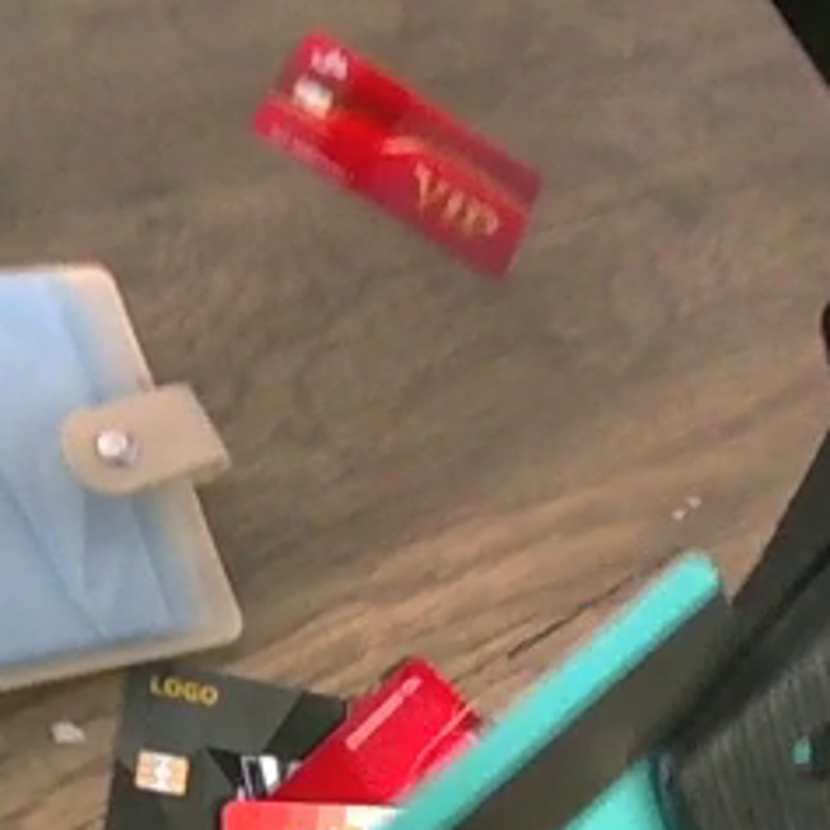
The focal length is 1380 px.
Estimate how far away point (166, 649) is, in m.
0.307
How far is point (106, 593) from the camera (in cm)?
30.1
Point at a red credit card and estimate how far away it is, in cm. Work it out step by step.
Position in the image: (334, 110)
Endpoints: (281, 78), (522, 227)
Size in the image = sqrt((522 - 281)^2 + (227 - 78)^2) = 283 px
Real size ≈ 8.5 cm
Depth = focal length * real size / size in the image = 1380 * 8.5 / 283 = 41.4 cm
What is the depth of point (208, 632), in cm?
31.4
